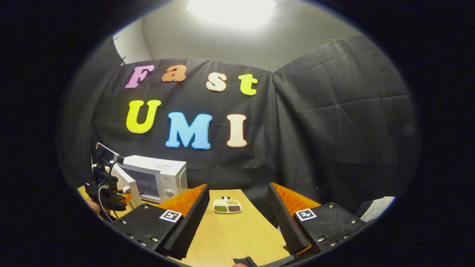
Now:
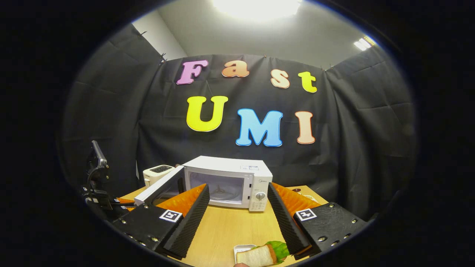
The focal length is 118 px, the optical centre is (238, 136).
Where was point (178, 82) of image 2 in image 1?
[126, 86]
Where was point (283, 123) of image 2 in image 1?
[212, 126]
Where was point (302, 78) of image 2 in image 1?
[242, 80]
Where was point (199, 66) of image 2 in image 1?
[145, 71]
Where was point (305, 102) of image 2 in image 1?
[240, 105]
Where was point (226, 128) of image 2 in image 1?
[158, 130]
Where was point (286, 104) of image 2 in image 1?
[218, 107]
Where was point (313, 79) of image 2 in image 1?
[254, 81]
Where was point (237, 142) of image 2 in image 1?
[167, 144]
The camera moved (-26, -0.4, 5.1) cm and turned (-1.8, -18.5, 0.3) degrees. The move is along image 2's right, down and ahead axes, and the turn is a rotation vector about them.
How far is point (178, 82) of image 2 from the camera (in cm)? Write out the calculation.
Same point in image 1: (126, 86)
Lens distortion: too large to triangulate
Estimated depth ≈ 85.0 cm
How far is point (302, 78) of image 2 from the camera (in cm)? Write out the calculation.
Same point in image 1: (242, 80)
Lens distortion: too large to triangulate
Estimated depth ≈ 89.5 cm
